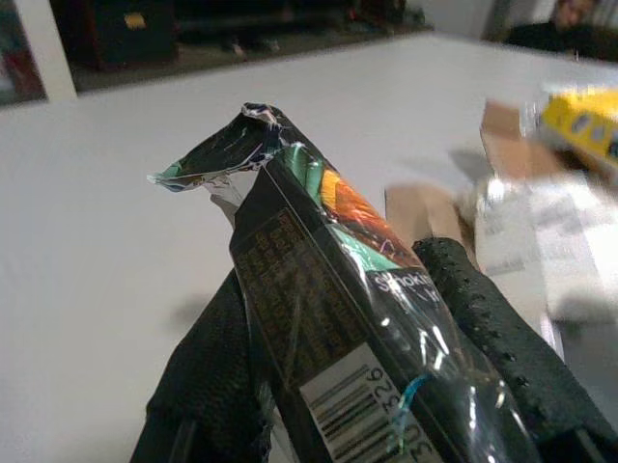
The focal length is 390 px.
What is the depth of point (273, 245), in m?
0.066
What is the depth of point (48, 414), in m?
0.163
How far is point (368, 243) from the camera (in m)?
0.061
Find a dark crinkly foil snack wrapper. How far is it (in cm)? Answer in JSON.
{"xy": [368, 364], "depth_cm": 5.6}
